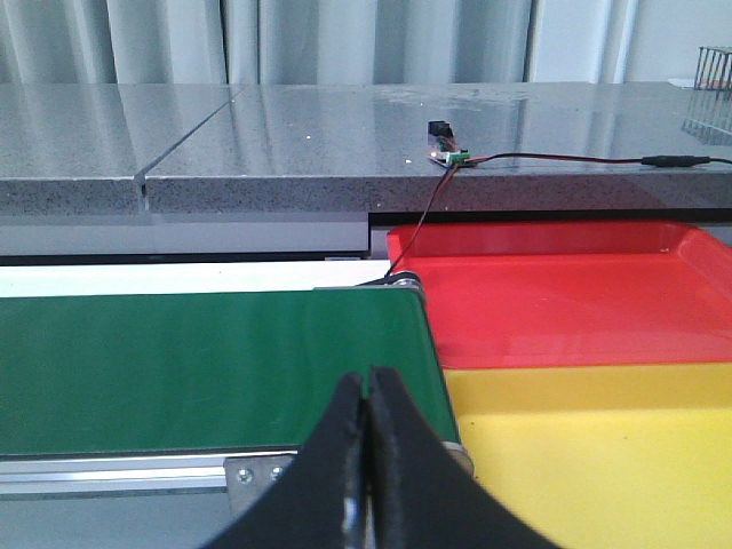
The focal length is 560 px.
Of pixel <610, 525> and the red tray at <571, 296>, the one nearer the lens is pixel <610, 525>.
The camera depth at the green belt at <205, 367> is thirty-one centimetres.
Pixel <159, 72> is at a depth of one hundred twelve centimetres.
Straight-line distance, the green belt at <205, 367> to the red tray at <571, 296>: thirty-four centimetres.
Pixel <578, 476> appears at a camera distance of thirty-two centimetres.
Between pixel <431, 491> and pixel <698, 515>, the more distant from the lens is pixel <698, 515>.
Between pixel <310, 336> and pixel <490, 325>, the one closer to the camera is pixel <310, 336>.
